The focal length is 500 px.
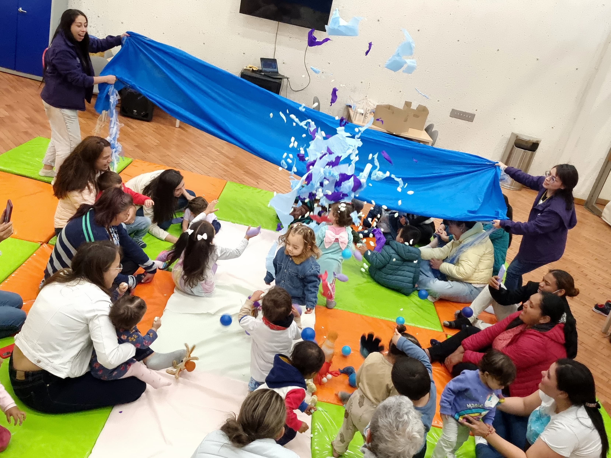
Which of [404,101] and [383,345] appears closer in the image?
[383,345]

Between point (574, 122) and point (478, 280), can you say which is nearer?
point (478, 280)

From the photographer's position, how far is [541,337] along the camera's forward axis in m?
2.65

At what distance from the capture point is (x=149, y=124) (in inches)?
234

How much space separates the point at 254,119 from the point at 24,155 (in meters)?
2.03

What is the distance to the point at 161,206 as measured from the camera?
3.48 metres

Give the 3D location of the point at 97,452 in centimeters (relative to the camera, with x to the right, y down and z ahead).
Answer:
(-86, 92, 206)

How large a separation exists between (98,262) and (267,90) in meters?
2.16

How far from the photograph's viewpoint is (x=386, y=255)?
3.60 metres

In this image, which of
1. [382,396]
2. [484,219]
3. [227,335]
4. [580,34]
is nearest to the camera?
[382,396]

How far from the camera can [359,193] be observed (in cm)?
371

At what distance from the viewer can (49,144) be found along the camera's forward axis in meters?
3.97

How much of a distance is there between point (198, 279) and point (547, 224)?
233cm

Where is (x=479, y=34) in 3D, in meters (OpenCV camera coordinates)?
(2.19, -2.44, 6.29)

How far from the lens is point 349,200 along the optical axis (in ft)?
11.4

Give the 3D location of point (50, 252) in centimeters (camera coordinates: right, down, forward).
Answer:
(-160, 15, 314)

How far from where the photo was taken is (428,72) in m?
6.50

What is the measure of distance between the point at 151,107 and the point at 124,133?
682 mm

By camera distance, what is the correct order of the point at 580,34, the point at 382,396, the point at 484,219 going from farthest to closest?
1. the point at 580,34
2. the point at 484,219
3. the point at 382,396

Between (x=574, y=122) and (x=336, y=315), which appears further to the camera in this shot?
(x=574, y=122)

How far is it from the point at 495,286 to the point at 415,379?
154 centimetres

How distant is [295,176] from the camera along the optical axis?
423cm

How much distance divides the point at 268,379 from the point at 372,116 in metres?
4.63
